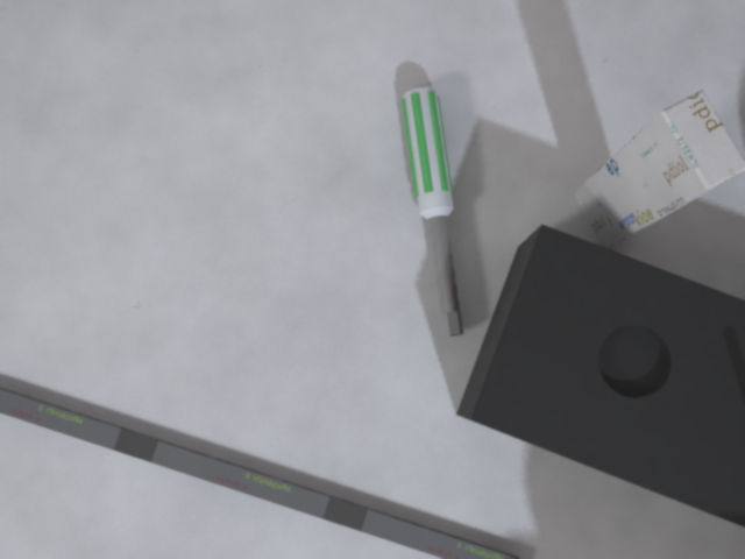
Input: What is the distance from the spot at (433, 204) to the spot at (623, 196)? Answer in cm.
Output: 8cm.
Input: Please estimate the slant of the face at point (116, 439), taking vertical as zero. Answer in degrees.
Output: 90 deg.
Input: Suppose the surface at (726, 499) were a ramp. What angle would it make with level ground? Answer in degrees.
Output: 0 deg.
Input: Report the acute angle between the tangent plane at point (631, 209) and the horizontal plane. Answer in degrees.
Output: 90 deg.
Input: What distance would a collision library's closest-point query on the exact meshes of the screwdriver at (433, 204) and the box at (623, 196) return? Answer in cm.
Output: 5cm.
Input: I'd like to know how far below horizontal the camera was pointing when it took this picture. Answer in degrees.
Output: 83 deg.
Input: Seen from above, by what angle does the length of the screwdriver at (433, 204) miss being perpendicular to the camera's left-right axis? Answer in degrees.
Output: 7 deg.
